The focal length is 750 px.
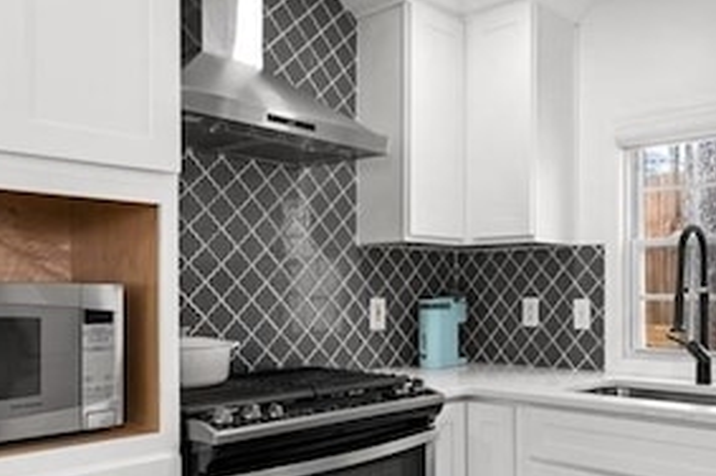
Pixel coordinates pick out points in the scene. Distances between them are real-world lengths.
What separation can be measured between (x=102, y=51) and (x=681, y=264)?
1.88m

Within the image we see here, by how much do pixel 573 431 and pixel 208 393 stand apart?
3.73 feet

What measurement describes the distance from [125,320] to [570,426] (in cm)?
136

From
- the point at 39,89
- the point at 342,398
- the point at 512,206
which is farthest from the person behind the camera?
the point at 512,206

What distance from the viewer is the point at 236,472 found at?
1.94m

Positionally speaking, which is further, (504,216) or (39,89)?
(504,216)

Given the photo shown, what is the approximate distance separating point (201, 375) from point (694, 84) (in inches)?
81.0

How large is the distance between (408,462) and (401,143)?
127 centimetres

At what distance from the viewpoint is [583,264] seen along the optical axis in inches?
121

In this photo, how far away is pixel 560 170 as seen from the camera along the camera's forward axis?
3020 mm

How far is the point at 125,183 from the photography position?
1.93 metres

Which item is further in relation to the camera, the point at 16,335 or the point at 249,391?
the point at 249,391

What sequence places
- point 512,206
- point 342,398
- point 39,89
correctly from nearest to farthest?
point 39,89 → point 342,398 → point 512,206

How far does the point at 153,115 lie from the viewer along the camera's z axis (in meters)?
1.96

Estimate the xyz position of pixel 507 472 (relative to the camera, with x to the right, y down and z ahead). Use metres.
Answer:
(0.52, 0.82, 2.50)

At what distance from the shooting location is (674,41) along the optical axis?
2816 mm

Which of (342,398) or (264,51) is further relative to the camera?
(264,51)

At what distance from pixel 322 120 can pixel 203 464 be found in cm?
117

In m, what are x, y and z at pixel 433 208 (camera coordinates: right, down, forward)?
(0.32, -0.11, 3.03)

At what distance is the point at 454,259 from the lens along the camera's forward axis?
3.56 m

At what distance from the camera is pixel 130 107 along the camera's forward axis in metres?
1.93

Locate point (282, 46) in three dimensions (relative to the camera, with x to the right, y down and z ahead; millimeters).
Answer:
(-260, -712, 2991)

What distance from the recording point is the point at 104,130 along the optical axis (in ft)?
6.18
